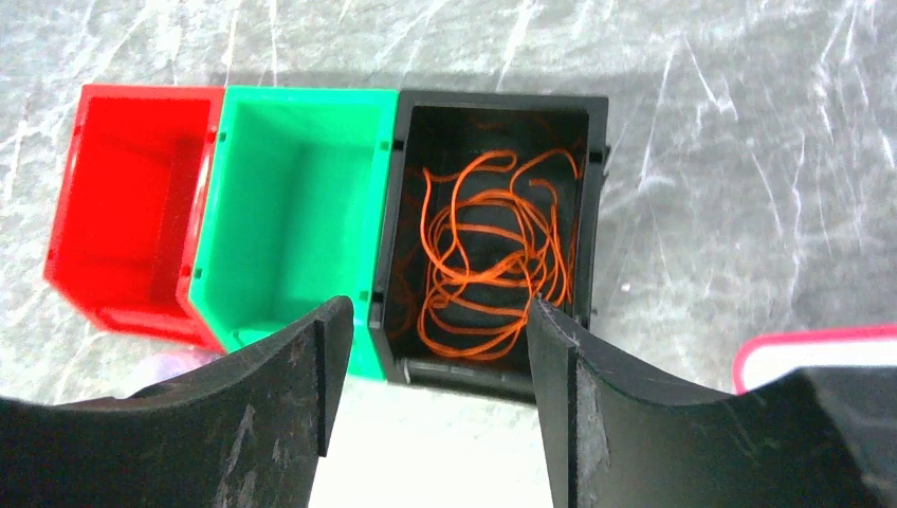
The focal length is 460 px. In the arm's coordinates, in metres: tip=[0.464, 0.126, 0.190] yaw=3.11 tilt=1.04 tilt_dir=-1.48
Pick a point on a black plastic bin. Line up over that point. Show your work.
Black plastic bin: at (453, 126)
Going straight down, the gripper lands at: (502, 317)
Offset right in the picture ≈ -0.024 m
Offset up in the picture ≈ 0.120 m
Picture right, in the arm's axes = (cos(yaw), sin(yaw)) = (cos(3.11), sin(3.11)) = (-1.000, 0.032)
Picture up, in the arm's axes = (-sin(yaw), cos(yaw)) = (-0.032, -1.000)
Move = offset right × picture right + offset up × picture up = -0.024 × (-1.000, 0.032) + 0.120 × (-0.032, -1.000) = (0.020, -0.121) m
Target = tip + move = (0.464, 0.126) + (0.020, -0.121) = (0.484, 0.005) m
Distance to move = √(0.020² + (-0.121)²) = 0.123 m
Lined up before moving (within 0.02 m)? 0.123 ≥ 0.02, so no
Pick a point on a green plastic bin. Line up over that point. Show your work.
Green plastic bin: at (297, 184)
Going straight down, the gripper lands at: (502, 317)
Offset right in the picture ≈ -0.161 m
Offset up in the picture ≈ 0.105 m
Picture right, in the arm's axes = (cos(yaw), sin(yaw)) = (cos(3.11), sin(3.11)) = (-1.000, 0.032)
Picture up, in the arm's axes = (-sin(yaw), cos(yaw)) = (-0.032, -1.000)
Move = offset right × picture right + offset up × picture up = -0.161 × (-1.000, 0.032) + 0.105 × (-0.032, -1.000) = (0.158, -0.110) m
Target = tip + move = (0.464, 0.126) + (0.158, -0.110) = (0.622, 0.016) m
Distance to move = √(0.158² + (-0.110)²) = 0.193 m
Lined up before moving (within 0.02 m)? 0.193 ≥ 0.02, so no
